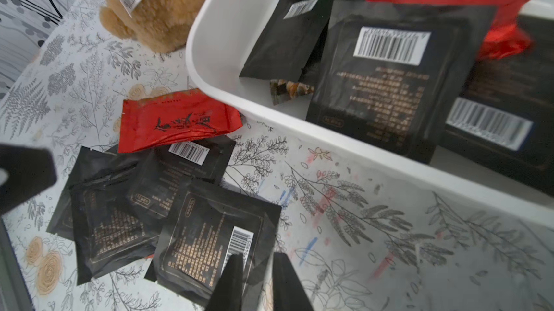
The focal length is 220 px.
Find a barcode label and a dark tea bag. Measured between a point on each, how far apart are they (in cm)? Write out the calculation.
Barcode label: at (495, 125), depth ≈ 11.4 cm
Dark tea bag: at (220, 224), depth ≈ 17.2 cm
Offset in the image plane ≈ 16.9 cm
Depth offset = 17.2 - 11.4 = 5.8 cm
Total distance = sqrt(offset in the image plane^2 + depth offset^2) = sqrt(16.9^2 + 5.8^2) = 17.9 cm
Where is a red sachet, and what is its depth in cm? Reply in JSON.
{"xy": [183, 115], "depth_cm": 20.0}
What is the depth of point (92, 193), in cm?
19.6
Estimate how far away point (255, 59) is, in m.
0.199
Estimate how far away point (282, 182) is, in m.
0.175
